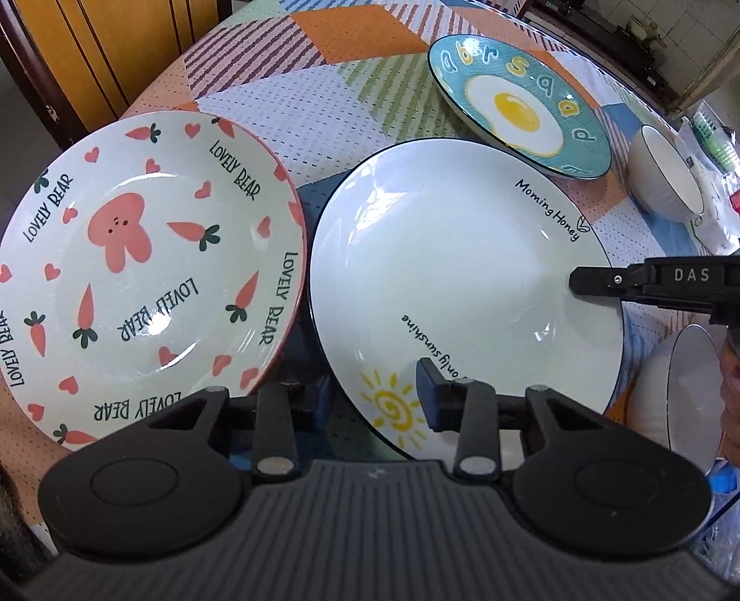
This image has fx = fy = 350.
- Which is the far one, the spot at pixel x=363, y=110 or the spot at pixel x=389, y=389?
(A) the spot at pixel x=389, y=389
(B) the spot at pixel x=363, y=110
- (B)
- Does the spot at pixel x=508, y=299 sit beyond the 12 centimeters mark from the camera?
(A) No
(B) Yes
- (B)
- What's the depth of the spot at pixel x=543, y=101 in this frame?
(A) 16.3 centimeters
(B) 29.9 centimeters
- (B)
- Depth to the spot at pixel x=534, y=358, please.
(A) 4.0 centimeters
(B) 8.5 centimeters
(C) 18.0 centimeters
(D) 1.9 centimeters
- (C)
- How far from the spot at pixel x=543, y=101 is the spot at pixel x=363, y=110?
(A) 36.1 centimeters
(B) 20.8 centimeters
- (B)
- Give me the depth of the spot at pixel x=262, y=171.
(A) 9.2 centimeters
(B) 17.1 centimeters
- (B)
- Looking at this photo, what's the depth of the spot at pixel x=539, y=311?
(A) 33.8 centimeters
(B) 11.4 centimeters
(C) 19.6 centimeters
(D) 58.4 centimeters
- (C)
